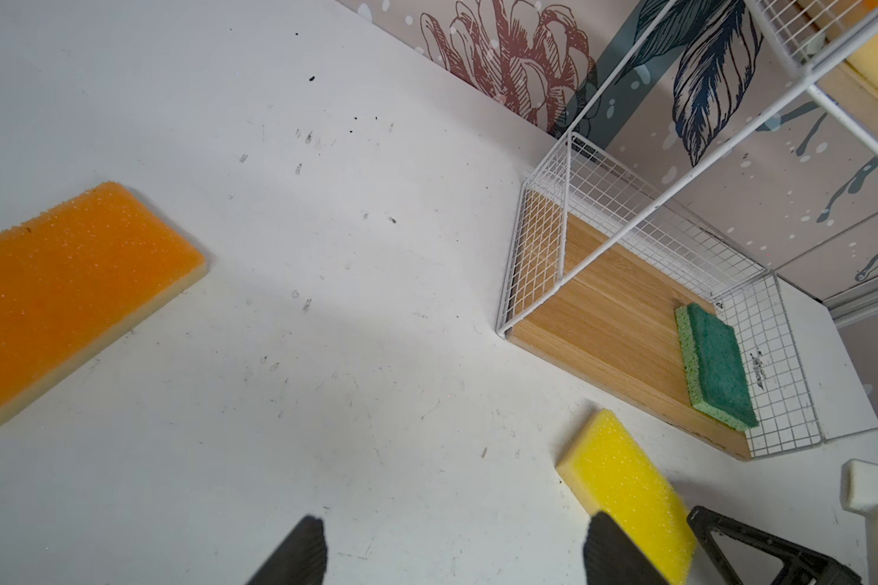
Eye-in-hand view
Query: Tell me, which is farther from the gripper's fingertips: the green sponge seen at (711, 351) or the orange sponge seen at (6, 314)?
Result: The green sponge
Query: Would a robot that picked up the orange sponge seen at (6, 314) and carried it to the yellow sponge seen at (616, 482) need to move it farther from the camera or closer to the camera?
Result: Farther
Query: Horizontal position check: is the yellow sponge seen at (616, 482) right or left of the orange sponge seen at (6, 314) in the image?
Result: Right
Query: Within the camera frame, is the yellow sponge seen at (616, 482) situated up or down from the green sponge seen at (711, 351)?
Result: Down
